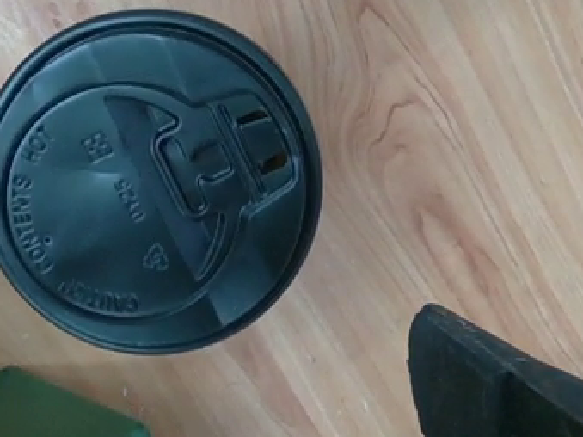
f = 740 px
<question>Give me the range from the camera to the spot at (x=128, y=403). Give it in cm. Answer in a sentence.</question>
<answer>The camera sees the spot at (x=128, y=403) at a depth of 31.3 cm.</answer>
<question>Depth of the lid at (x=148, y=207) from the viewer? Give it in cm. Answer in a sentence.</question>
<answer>The picture puts the lid at (x=148, y=207) at a depth of 17.9 cm.</answer>
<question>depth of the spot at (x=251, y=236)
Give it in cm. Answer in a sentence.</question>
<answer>The distance from the camera to the spot at (x=251, y=236) is 18.1 cm.</answer>
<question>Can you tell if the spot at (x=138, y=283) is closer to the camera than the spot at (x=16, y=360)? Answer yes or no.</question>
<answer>Yes</answer>
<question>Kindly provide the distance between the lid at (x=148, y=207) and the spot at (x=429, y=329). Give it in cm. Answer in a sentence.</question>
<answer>The spot at (x=429, y=329) lies at a distance from the lid at (x=148, y=207) of about 7.8 cm.</answer>
